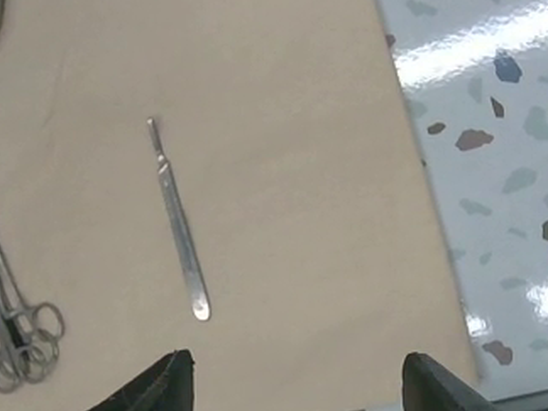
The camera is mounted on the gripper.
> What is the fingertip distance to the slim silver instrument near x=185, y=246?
around 0.302 metres
